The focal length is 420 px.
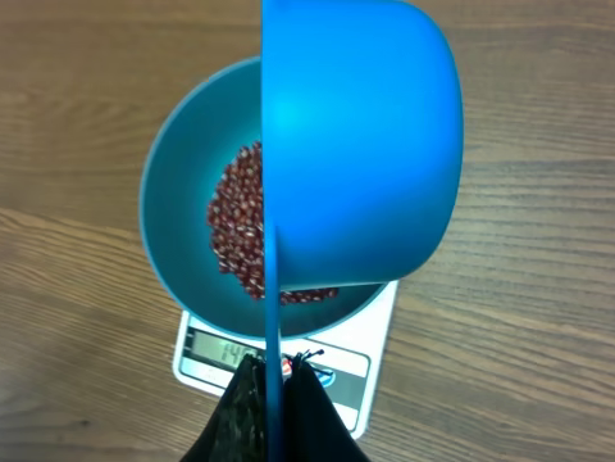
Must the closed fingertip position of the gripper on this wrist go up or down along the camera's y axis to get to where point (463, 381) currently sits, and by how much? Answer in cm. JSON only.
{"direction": "down", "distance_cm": 7.0}

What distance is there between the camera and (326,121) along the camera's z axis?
0.297 feet

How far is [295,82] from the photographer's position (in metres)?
0.091

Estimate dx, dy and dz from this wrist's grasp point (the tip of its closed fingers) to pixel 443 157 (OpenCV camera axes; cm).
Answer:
(3.6, -5.1, 0.2)

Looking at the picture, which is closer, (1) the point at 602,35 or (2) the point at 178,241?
(2) the point at 178,241

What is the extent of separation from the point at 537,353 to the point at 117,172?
0.372 metres

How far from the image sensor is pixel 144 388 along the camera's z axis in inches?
13.35

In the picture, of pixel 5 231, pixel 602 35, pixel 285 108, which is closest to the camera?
pixel 285 108

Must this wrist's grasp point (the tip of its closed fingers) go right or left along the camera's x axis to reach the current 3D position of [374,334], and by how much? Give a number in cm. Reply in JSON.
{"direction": "right", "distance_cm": 5.1}

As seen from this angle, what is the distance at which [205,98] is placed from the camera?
26.2 cm

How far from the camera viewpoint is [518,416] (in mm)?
281

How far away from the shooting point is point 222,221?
295 millimetres

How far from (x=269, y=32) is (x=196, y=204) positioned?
0.216 metres

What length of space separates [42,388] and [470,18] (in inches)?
18.92

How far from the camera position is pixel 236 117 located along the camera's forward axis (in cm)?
28.7

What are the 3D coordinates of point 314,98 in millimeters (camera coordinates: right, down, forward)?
(1, -29, 91)

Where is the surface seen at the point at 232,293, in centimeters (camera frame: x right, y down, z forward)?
(-5.0, 4.1, 27.5)

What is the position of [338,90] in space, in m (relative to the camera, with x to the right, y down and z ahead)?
(0.007, -0.031, 0.092)

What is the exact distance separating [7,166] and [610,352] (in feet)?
1.784

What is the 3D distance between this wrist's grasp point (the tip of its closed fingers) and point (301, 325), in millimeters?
145

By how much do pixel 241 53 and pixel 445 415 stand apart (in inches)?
13.30

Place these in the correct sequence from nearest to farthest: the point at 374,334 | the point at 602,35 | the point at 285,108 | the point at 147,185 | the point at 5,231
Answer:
the point at 285,108 → the point at 147,185 → the point at 374,334 → the point at 602,35 → the point at 5,231

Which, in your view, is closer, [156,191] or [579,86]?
[156,191]

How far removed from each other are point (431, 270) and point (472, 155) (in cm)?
9.1

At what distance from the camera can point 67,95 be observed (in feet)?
1.343

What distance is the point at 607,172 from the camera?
0.969ft

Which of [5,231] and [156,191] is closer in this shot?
[156,191]
